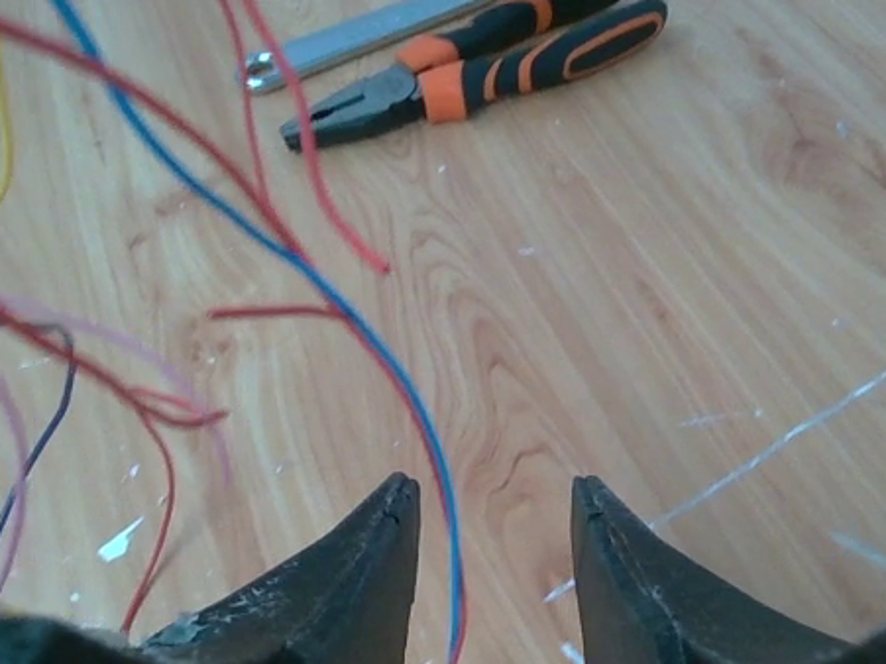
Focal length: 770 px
L/R of the pliers w.r.t. gripper: left
the silver wrench left-right relation to gripper: left
the pliers ahead of fingertips along the approach axis (cm): 26.1
